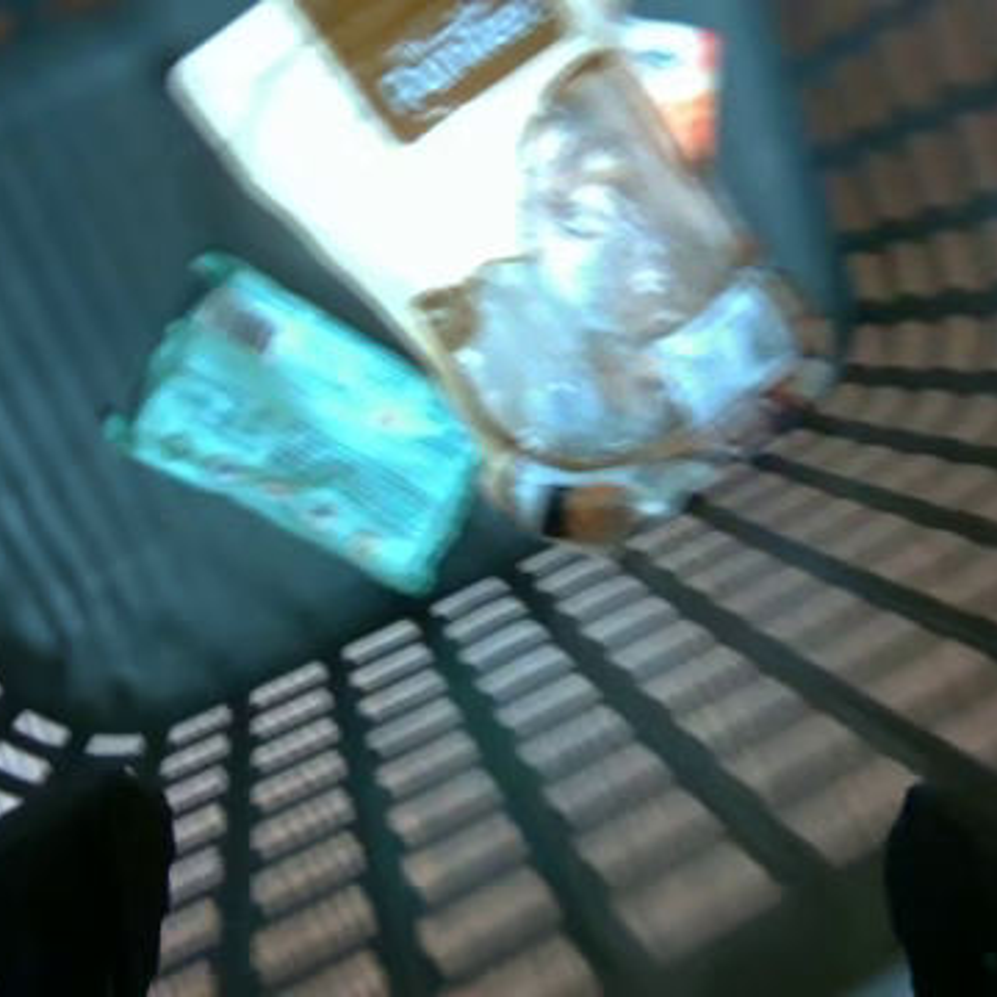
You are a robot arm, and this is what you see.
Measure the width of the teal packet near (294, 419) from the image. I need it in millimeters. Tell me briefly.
Measured across, the teal packet near (294, 419) comes to 71mm.
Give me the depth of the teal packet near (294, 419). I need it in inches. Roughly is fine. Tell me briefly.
The distance from the camera to the teal packet near (294, 419) is 12in.
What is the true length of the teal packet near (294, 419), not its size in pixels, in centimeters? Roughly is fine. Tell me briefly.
The longest visible dimension of the teal packet near (294, 419) is 12cm.
